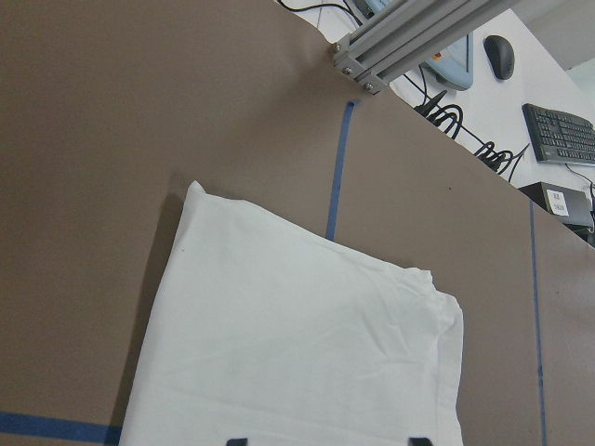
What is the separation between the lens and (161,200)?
312 mm

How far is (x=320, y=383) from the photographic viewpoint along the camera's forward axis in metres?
0.36

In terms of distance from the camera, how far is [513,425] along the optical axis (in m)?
0.52

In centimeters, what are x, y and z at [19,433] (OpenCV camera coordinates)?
(-14.9, 11.2, 23.1)

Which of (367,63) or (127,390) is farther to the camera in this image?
(367,63)

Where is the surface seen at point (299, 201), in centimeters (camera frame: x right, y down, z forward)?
(0.2, -2.2, 39.3)

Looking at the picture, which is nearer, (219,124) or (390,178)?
(219,124)

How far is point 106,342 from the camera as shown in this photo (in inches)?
10.56

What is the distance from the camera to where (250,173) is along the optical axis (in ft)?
1.20

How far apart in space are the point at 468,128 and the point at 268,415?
2.270 ft

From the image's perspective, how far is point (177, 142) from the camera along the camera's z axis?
33.1cm

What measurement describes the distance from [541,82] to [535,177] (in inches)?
13.44

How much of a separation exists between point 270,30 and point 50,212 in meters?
0.27

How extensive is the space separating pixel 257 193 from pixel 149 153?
0.09 meters

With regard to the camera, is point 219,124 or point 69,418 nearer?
point 69,418

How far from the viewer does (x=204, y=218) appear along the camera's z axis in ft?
1.08

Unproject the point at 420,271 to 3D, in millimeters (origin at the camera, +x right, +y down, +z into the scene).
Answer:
(135, 51, 475)

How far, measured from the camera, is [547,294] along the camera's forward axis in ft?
2.16

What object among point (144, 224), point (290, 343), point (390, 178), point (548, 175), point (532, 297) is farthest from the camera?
point (548, 175)

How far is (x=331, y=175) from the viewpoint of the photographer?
0.43 metres

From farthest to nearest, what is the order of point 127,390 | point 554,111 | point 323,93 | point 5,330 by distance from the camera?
point 554,111 > point 323,93 > point 127,390 > point 5,330

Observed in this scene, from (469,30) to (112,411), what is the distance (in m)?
0.42

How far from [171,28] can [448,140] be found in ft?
1.26
